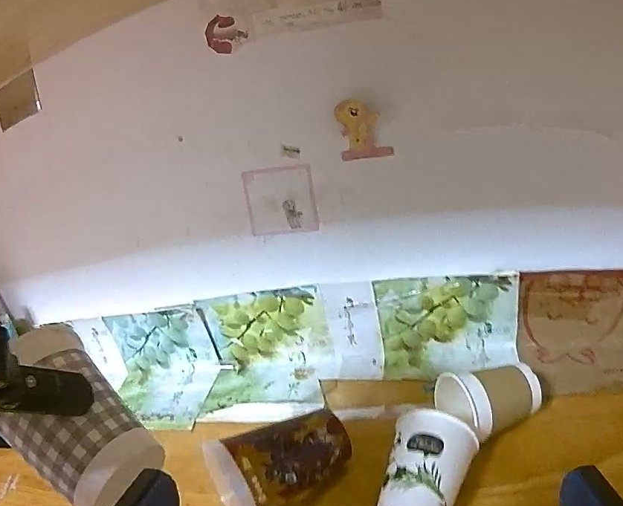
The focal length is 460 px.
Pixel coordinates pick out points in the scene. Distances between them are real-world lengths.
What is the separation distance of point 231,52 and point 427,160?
8.49 inches

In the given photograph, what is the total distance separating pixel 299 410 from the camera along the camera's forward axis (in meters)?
0.464

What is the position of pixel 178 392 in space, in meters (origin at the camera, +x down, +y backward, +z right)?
(0.169, -0.543, -0.171)

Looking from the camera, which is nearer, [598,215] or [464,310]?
[598,215]

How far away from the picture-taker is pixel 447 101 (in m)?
0.395

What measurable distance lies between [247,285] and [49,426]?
0.354m

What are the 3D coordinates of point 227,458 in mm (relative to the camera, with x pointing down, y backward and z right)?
(154, -322, -68)

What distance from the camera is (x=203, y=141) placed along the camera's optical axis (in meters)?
0.456

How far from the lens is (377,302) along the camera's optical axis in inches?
19.39

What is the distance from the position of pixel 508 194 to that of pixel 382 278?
15.8cm

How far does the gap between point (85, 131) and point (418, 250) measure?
395 mm

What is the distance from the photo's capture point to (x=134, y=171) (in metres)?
0.483

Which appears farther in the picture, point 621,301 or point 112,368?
point 112,368

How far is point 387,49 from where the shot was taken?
386mm

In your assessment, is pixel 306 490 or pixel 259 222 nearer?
pixel 306 490

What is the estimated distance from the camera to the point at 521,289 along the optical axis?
452mm

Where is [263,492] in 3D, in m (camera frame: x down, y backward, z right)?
(0.180, -0.314, -0.041)

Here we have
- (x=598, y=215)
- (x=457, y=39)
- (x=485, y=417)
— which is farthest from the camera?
(x=598, y=215)

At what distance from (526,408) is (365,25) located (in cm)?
37.7

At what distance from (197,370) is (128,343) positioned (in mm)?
107

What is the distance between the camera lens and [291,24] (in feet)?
1.286

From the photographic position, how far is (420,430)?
0.325 m

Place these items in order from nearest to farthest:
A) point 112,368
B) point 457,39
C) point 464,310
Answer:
point 457,39 < point 464,310 < point 112,368
